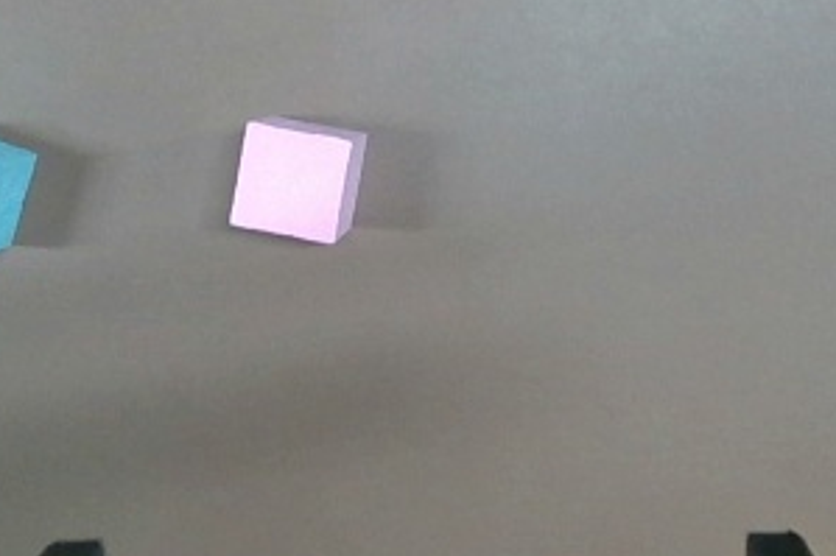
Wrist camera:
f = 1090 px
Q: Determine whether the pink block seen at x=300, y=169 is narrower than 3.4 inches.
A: yes
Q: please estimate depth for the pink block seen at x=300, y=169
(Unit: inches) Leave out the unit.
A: 23.7
